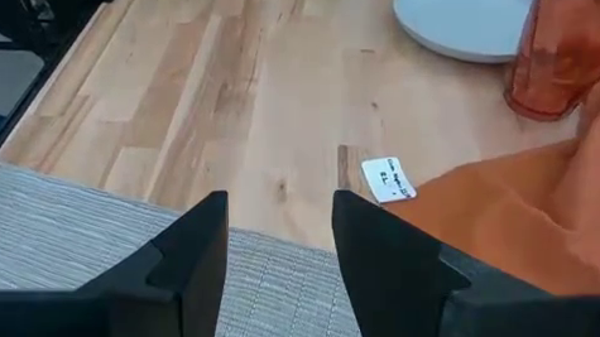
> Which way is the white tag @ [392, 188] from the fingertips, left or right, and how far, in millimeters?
123 mm to the right.
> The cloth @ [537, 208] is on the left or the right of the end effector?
Right.
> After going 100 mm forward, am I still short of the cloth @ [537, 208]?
Yes.
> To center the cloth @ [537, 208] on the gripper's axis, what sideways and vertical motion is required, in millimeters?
213 mm to the right / 104 mm down.
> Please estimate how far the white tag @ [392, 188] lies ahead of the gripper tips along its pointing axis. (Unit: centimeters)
22.8 cm.
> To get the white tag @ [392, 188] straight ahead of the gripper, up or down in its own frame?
Down.
